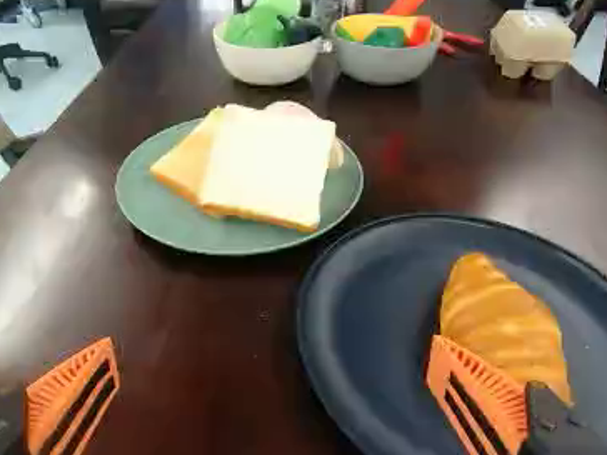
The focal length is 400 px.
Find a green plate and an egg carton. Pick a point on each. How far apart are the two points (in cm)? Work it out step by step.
Green plate: pixel (149, 214), depth ~ 38.9 cm
Egg carton: pixel (532, 42), depth ~ 59.4 cm
Gap in the image plane ~ 59.2 cm
Depth gap = 59.4 - 38.9 = 20.5 cm
Straight-line distance = sqrt(gap in the image plane**2 + depth gap**2) = sqrt(59.2**2 + 20.5**2) = 62.6 cm
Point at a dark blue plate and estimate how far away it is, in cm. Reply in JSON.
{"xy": [382, 430], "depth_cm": 23.7}
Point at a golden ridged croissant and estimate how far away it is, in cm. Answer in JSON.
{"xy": [504, 327], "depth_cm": 24.6}
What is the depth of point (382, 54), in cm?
55.0
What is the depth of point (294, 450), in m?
0.24
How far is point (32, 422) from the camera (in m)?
0.12
